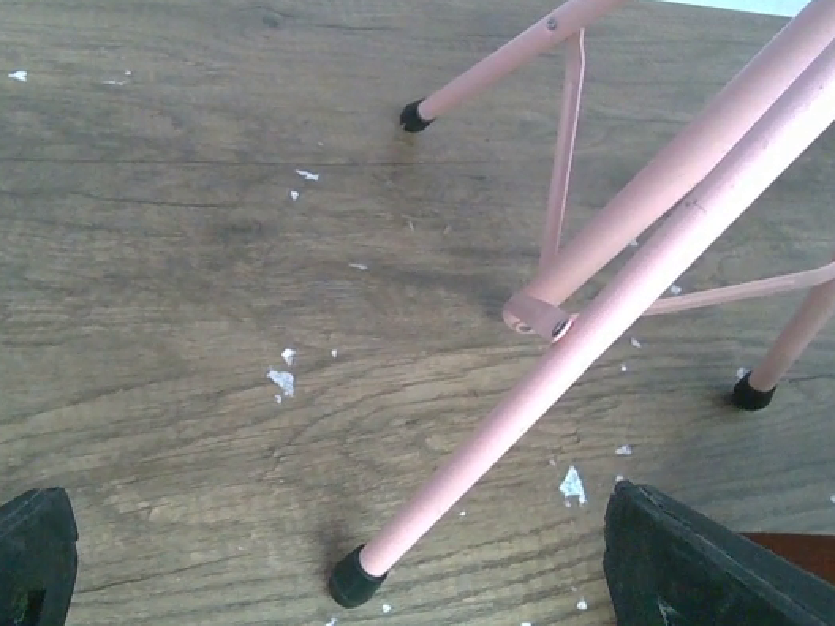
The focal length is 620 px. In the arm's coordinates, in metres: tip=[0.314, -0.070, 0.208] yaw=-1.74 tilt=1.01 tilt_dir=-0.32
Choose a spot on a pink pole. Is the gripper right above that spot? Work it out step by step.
Pink pole: at (796, 119)
Going straight down, the gripper lands at: (232, 622)
Error right in the picture ≈ 0.111 m
Error up in the picture ≈ 0.095 m
Picture right, in the arm's axes = (cos(yaw), sin(yaw)) = (cos(-1.74), sin(-1.74)) = (-0.168, -0.986)
Picture up, in the arm's axes = (-sin(yaw), cos(yaw)) = (0.986, -0.168)
Move = error right · picture right + error up · picture up = 0.111 · (-0.168, -0.986) + 0.095 · (0.986, -0.168) = (0.075, -0.125) m
Goal = tip + move = (0.314, -0.070) + (0.075, -0.125) = (0.389, -0.195) m
Length of the move = √(0.075² + (-0.125)²) = 0.146 m
Lined up (within 0.02 m)? 0.146 ≥ 0.02, so no
